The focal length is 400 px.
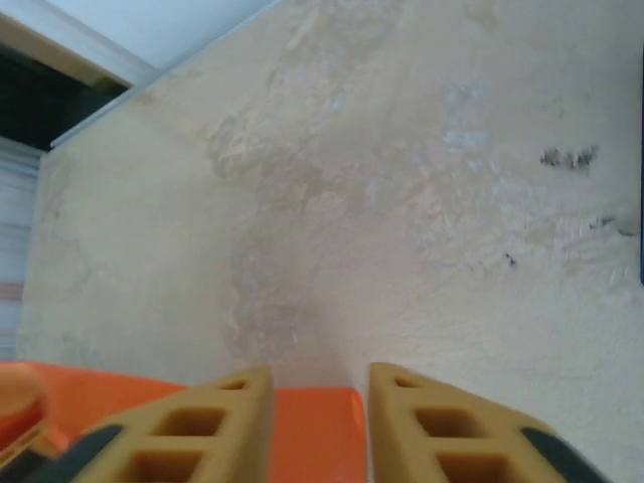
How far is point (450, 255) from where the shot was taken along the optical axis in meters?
0.282

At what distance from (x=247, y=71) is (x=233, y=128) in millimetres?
67

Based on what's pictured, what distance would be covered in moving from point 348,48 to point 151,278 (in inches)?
13.23

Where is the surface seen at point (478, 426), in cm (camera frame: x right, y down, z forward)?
(2.7, 3.2, 6.6)

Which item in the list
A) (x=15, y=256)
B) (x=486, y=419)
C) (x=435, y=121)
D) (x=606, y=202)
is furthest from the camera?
(x=15, y=256)

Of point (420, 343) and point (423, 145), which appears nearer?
point (420, 343)

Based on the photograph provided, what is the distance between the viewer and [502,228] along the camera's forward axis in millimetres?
266

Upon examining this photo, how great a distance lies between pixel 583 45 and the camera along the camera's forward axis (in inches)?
10.25

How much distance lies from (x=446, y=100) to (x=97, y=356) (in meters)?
0.503

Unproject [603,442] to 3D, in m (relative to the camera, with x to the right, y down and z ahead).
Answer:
(0.156, 0.112, 0.217)

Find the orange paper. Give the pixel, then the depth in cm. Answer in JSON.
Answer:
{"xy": [313, 434], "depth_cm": 29.0}

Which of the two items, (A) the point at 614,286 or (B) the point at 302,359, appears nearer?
(A) the point at 614,286

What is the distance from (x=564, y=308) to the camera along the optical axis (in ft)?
0.784

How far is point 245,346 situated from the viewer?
1.219 feet

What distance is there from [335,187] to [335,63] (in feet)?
0.409

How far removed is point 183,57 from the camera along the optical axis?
527 millimetres

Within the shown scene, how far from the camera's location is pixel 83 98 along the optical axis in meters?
2.554

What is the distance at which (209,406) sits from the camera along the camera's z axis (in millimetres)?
72
